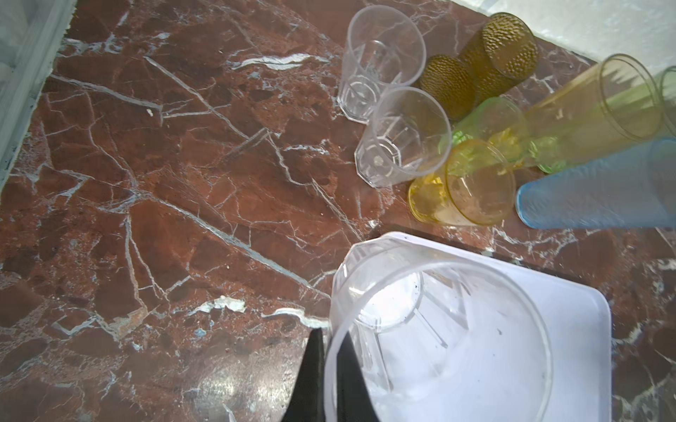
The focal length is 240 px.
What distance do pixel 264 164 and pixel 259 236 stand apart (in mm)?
80

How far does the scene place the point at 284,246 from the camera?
10.81 inches

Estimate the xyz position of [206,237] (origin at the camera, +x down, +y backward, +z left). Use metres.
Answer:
(0.028, -0.258, 0.142)

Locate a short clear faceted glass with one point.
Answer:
(438, 329)

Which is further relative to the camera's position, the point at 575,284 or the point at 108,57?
the point at 575,284

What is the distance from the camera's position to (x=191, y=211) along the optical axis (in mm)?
258

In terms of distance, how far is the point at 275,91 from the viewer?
298 mm

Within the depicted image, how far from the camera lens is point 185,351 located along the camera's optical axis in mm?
239

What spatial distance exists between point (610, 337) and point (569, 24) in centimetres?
49.1

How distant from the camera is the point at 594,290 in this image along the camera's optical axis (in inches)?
13.71

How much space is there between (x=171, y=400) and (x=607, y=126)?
49.5 centimetres

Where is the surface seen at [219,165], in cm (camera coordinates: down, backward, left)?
(-4.8, -27.2, 13.5)

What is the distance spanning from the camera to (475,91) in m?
0.27

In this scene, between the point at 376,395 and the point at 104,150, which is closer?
the point at 376,395

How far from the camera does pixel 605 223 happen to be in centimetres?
26.8

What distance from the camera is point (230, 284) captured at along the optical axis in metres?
0.26

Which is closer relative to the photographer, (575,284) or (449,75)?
(449,75)

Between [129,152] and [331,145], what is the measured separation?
0.22 meters
